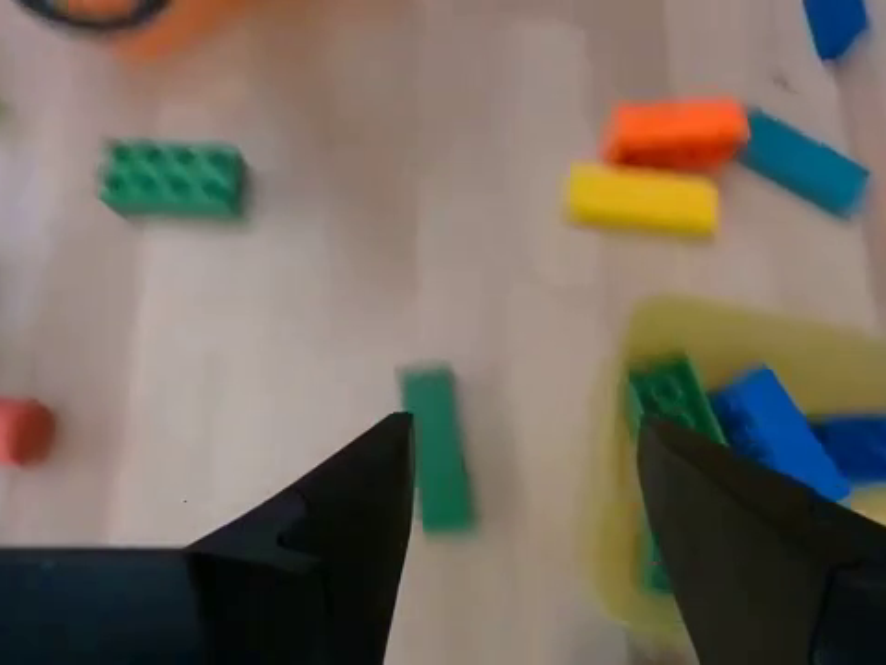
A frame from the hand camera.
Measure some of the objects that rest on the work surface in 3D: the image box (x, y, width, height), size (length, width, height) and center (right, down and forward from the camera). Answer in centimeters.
- yellow block: [567, 164, 151, 72]; [7.6, 2.9, 1.9]; [10.1, -6.6, 30.6] cm

